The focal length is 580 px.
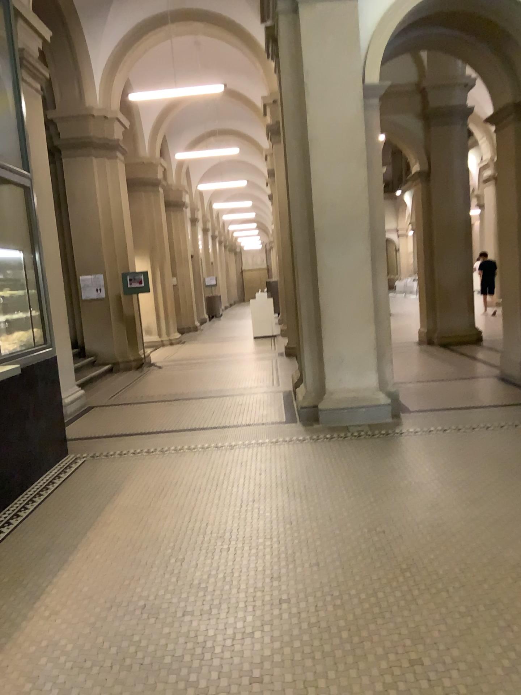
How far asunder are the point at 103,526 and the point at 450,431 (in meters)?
2.99

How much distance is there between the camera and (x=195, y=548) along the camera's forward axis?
318 cm

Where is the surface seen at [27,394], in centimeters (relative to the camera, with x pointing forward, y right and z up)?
(461, -188, -39)

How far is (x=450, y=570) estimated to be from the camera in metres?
2.71

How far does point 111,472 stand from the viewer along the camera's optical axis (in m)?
4.57

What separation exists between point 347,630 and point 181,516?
5.12 feet

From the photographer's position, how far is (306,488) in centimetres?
394

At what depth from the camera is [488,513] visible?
3.29 metres

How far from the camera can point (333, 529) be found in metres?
3.27

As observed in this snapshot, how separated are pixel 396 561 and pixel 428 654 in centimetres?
69

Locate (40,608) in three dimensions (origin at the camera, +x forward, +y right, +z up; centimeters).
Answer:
(269, -103, -122)

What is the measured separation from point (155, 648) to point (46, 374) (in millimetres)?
3047

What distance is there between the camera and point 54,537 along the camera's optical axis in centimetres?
346

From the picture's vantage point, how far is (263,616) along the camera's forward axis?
8.14 ft

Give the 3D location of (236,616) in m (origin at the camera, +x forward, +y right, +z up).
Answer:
(2.50, -0.11, -1.17)

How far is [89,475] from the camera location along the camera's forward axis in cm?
455
